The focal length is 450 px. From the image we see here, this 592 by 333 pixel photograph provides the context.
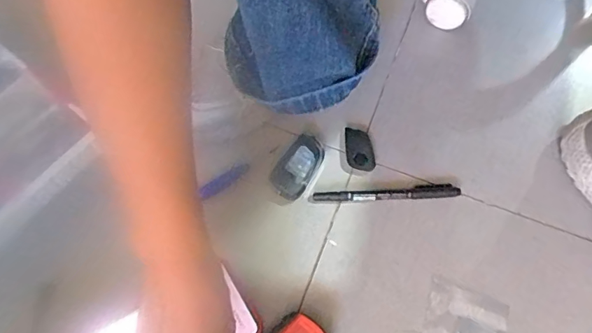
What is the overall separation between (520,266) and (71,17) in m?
0.402

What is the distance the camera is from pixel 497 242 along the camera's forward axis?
0.416 meters

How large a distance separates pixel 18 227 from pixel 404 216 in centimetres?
32.6

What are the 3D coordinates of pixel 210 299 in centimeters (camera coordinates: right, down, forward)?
(-5.6, 8.7, 29.1)

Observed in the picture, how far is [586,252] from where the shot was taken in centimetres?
40.9

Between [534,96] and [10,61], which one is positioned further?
[534,96]

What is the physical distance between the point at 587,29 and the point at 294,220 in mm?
410

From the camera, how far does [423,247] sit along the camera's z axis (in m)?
0.408

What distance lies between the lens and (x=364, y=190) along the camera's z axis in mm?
430

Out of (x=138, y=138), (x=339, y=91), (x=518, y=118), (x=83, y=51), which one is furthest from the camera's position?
(x=518, y=118)

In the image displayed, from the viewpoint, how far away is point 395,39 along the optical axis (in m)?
0.507

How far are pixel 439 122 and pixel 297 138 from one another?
0.151 meters

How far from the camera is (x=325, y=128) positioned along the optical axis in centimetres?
45.1

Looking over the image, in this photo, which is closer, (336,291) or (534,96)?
(336,291)

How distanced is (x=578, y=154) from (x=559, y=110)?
7.1 cm

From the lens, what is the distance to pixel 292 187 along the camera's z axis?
1.371ft

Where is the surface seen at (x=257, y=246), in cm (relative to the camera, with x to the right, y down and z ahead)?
(-3.5, 7.3, 40.8)

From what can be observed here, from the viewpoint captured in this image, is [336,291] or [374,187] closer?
[336,291]

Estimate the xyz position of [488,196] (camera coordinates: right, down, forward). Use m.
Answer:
(0.186, 0.029, 0.432)

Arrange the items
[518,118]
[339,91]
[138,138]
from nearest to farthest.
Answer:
[138,138]
[339,91]
[518,118]

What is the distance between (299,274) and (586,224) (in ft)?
0.903

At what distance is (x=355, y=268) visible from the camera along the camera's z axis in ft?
1.308

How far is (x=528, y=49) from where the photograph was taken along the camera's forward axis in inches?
19.95
